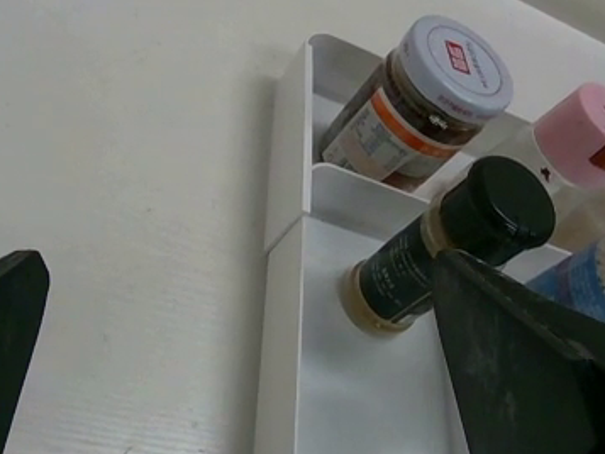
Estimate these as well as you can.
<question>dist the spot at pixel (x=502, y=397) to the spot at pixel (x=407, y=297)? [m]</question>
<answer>~0.190 m</answer>
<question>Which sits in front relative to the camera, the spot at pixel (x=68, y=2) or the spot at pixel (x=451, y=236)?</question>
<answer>The spot at pixel (x=451, y=236) is closest.</answer>
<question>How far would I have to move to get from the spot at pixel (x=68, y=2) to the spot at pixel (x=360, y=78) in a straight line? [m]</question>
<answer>About 0.176 m.</answer>
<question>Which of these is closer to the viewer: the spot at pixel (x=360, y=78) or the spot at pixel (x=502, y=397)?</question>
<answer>The spot at pixel (x=502, y=397), it seems.</answer>
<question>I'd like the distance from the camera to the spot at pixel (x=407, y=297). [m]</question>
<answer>It's 0.302 m away.</answer>
